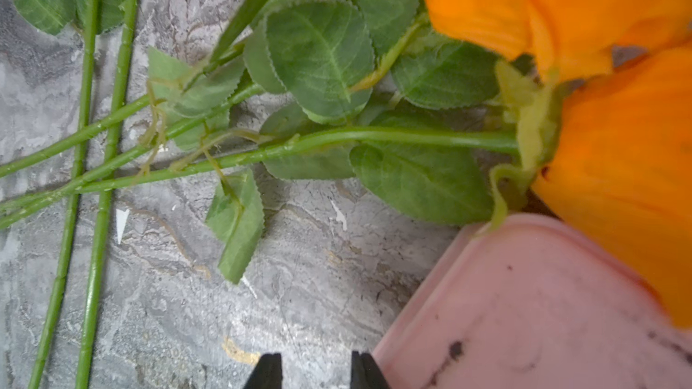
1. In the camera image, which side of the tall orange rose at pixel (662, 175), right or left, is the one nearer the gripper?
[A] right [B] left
[B]
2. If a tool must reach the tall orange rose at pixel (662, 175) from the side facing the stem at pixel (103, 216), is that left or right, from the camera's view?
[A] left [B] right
[A]
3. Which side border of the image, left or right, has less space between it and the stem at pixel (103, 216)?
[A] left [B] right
[A]
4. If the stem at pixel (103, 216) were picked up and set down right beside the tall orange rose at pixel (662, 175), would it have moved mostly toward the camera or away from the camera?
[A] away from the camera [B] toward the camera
[B]
